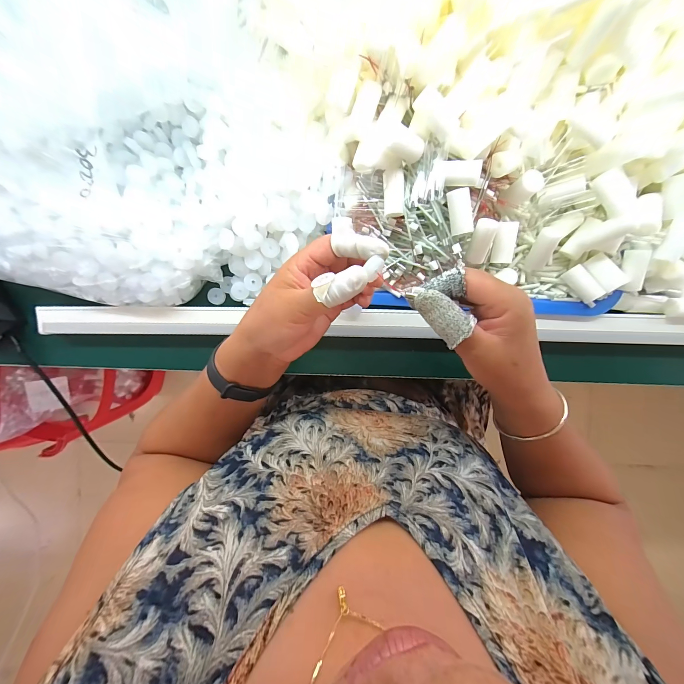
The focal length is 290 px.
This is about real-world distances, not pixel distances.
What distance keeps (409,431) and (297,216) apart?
0.825 ft

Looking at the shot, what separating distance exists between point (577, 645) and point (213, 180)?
47.4cm

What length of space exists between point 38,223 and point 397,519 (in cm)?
46.0

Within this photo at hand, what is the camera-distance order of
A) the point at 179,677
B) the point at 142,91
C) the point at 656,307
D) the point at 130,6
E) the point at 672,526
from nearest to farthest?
the point at 179,677 < the point at 130,6 < the point at 142,91 < the point at 656,307 < the point at 672,526

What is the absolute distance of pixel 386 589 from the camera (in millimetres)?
179

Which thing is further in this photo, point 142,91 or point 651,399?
point 651,399

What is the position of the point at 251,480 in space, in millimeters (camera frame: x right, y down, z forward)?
(-74, 114, 236)

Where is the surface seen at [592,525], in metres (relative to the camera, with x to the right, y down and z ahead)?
(1.292, 0.944, 1.486)

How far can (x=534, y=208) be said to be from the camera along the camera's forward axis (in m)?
0.306

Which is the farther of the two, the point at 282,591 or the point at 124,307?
the point at 124,307

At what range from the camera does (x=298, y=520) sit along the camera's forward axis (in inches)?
8.21

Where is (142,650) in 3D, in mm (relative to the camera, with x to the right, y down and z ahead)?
(-107, 165, 155)

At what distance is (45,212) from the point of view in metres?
0.310

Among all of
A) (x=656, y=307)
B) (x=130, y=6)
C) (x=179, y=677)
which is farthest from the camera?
(x=656, y=307)

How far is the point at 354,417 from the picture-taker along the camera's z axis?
0.994 ft

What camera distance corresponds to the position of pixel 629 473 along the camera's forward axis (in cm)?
122.9

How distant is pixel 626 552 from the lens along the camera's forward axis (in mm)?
1367

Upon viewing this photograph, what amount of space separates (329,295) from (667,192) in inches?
14.02

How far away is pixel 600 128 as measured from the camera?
0.269 m

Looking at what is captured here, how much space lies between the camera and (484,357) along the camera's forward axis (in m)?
0.222

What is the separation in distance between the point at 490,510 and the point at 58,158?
53.8cm

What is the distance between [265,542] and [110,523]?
0.525ft

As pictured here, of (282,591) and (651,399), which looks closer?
(282,591)
